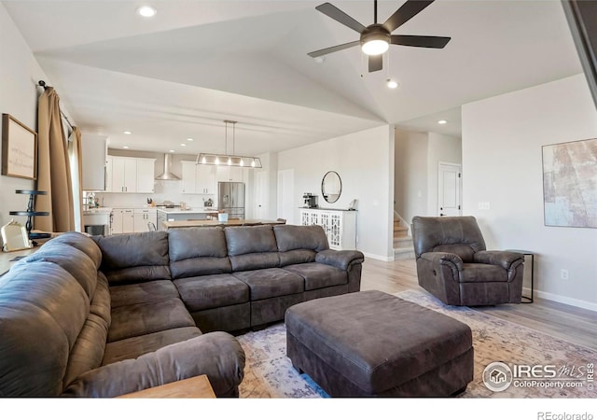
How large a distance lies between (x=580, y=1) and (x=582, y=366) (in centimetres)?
259

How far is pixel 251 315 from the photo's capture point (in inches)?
110

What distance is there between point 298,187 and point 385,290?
16.2 ft

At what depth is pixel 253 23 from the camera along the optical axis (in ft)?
12.2

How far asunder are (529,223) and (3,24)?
5804 millimetres

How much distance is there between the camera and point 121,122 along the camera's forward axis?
5684mm

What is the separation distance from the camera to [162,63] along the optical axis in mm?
3762

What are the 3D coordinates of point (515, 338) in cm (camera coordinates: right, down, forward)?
(193, 114, 267)

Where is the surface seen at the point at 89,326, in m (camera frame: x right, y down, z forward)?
(-1.08, 0.60, 1.55)

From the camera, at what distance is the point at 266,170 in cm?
955

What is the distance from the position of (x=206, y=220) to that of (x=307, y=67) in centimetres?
337

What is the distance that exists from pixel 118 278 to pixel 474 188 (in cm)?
483

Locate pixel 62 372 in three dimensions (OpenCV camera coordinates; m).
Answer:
(-0.78, 0.54, 0.99)

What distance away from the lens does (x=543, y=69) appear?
3.57 meters

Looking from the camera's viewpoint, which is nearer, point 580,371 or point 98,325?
point 98,325

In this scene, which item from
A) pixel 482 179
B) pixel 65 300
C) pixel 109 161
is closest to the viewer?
pixel 65 300

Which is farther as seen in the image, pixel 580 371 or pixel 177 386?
pixel 580 371

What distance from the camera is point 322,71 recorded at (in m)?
4.78

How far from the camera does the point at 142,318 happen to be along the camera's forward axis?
199 centimetres

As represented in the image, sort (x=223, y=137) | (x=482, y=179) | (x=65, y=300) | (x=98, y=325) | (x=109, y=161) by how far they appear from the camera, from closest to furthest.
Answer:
(x=65, y=300)
(x=98, y=325)
(x=482, y=179)
(x=223, y=137)
(x=109, y=161)

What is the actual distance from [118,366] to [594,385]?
286cm

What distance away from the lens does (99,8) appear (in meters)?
2.57

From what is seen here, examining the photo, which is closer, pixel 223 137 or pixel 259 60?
pixel 259 60
